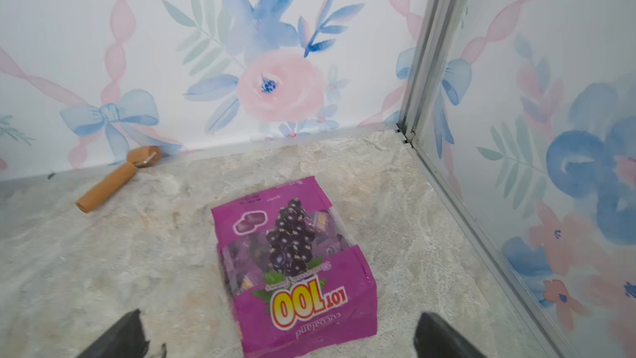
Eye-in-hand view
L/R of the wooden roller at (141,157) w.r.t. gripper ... Left
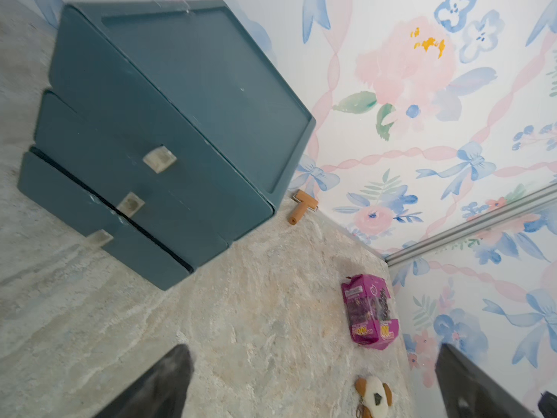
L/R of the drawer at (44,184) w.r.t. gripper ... Left
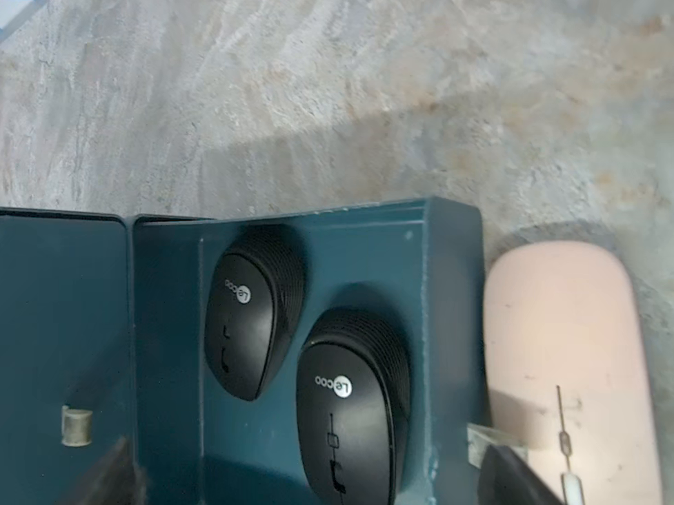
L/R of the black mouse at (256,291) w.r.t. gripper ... Left
